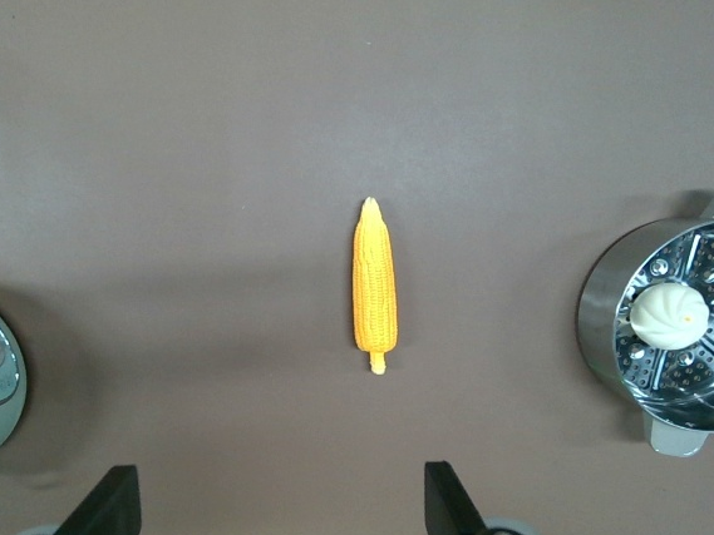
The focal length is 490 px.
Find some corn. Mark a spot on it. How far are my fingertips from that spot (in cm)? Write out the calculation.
Where the fingertips would meet: pixel (283, 469), depth ≈ 16.4 cm
Corn: pixel (372, 281), depth ≈ 55.7 cm
Forward = object depth - fingertip depth = 55.7 - 16.4 = 39.3 cm
Right of the fingertips ≈ 7.5 cm
Down from the fingertips ≈ -7.3 cm
Distance = sqrt(forward^2 + right^2 + down^2) = sqrt(39.3^2 + 7.5^2 + (-7.3)^2) = 40.7 cm
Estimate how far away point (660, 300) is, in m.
0.54
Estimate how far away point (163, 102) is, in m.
0.56
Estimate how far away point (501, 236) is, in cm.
57.3
